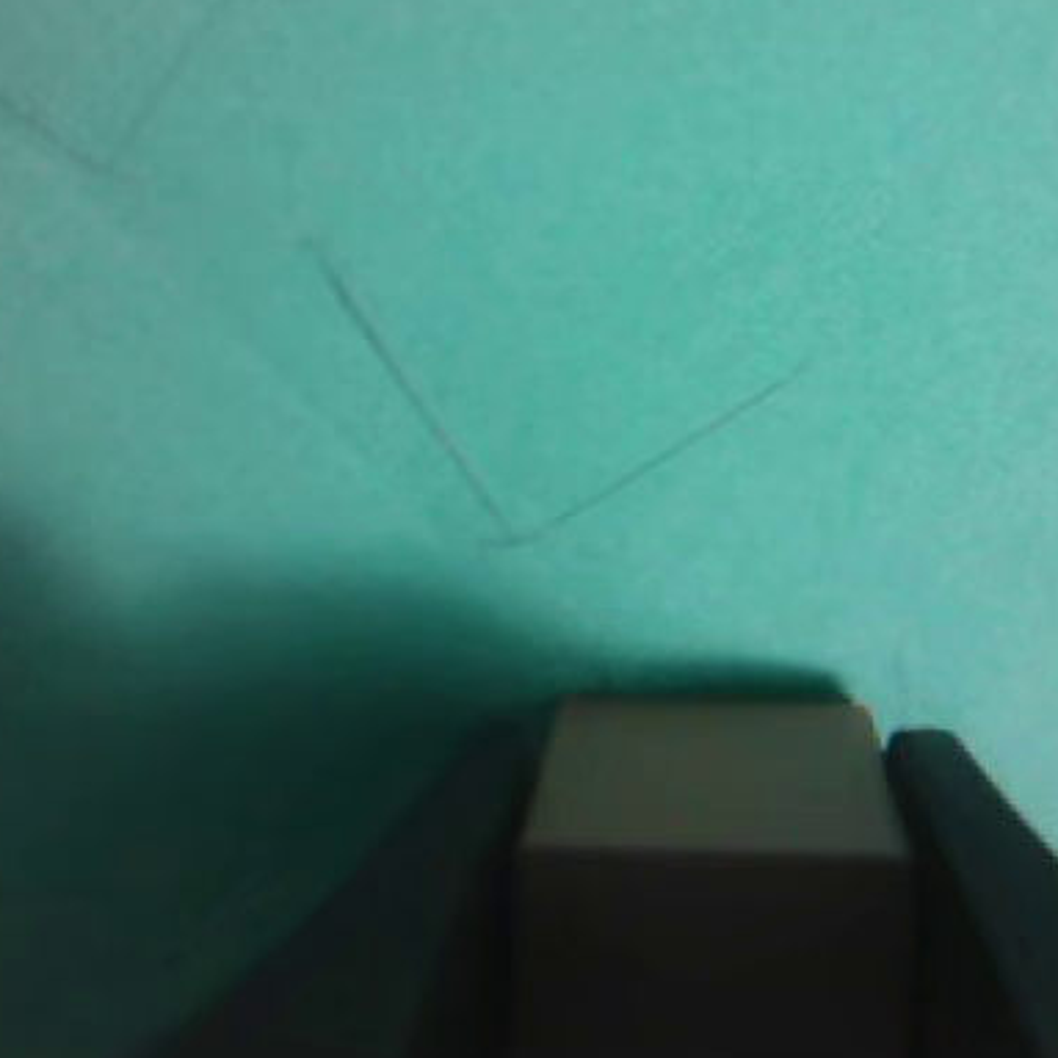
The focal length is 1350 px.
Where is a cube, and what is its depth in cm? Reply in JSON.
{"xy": [703, 915], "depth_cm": 9.8}
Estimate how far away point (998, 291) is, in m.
0.120
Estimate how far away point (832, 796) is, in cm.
10.7
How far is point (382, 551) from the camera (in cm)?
12.1
